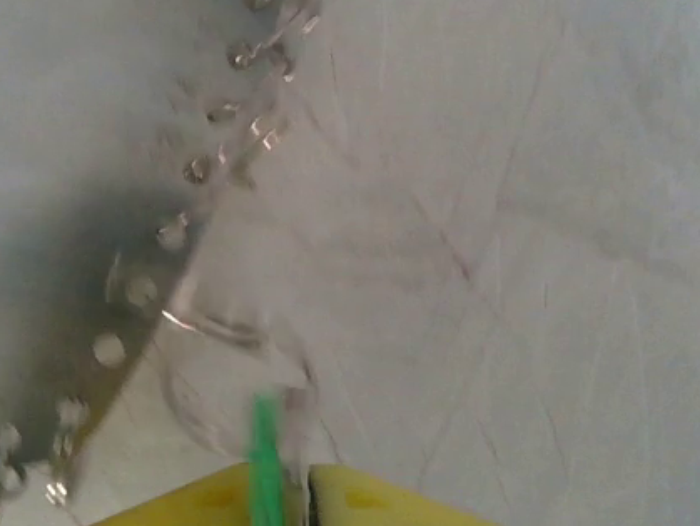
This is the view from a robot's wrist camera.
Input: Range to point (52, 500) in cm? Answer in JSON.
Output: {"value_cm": 11}
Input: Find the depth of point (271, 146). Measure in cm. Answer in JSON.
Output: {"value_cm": 12}
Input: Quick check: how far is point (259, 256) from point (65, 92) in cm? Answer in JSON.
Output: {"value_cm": 4}
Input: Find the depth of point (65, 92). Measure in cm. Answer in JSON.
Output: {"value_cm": 10}
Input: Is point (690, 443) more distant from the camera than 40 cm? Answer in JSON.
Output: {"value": false}
